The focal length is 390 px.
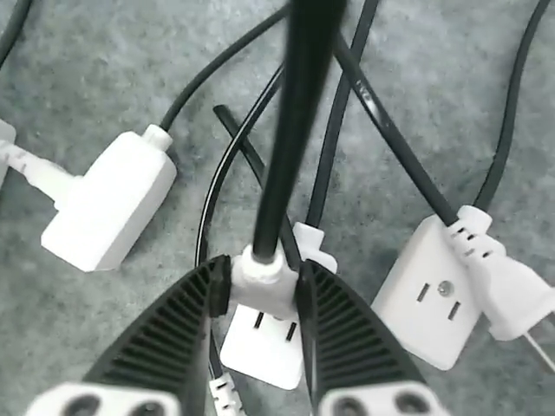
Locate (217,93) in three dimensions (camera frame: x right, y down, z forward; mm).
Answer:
(-29, -48, 164)

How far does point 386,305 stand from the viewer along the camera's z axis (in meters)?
0.140

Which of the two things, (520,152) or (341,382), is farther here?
(520,152)

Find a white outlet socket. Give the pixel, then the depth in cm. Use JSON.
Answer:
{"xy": [260, 355], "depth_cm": 13.9}

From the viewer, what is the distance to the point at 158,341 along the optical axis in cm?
8.8

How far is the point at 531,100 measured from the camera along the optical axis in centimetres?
16.0

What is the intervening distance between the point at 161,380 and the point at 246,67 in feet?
0.420

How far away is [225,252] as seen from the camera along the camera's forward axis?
0.158m

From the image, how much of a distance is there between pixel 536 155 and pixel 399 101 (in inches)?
2.31

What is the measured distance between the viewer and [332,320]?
10.0cm

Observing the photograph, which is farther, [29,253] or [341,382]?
[29,253]

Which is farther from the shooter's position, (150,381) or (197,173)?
(197,173)

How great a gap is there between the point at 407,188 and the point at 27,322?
0.535 ft

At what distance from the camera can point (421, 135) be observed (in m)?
0.160

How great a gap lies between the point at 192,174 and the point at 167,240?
0.029m

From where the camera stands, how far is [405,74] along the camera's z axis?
163 millimetres

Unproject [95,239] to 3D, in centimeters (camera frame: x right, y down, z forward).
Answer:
(-6.4, 1.1, 13.3)

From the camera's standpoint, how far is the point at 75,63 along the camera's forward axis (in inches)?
6.59

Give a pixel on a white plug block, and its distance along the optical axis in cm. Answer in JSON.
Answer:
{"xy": [108, 212], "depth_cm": 13.3}
